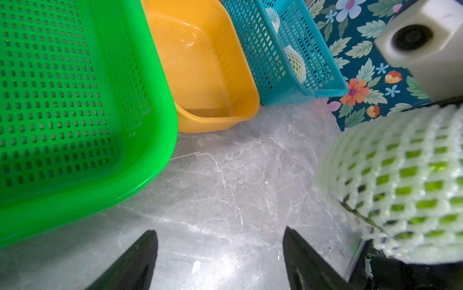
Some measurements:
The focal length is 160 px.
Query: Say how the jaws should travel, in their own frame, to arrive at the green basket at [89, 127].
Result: left: 0.155 m; up: 0.022 m; forward: 0.113 m
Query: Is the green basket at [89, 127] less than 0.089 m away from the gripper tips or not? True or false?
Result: false
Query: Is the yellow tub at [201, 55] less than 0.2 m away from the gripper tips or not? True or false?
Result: false
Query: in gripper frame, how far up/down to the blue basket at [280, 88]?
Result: up: 0.039 m
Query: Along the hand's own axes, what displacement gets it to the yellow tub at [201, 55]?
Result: left: 0.044 m; up: 0.092 m; forward: 0.305 m
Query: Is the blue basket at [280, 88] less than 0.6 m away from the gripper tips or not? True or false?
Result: true
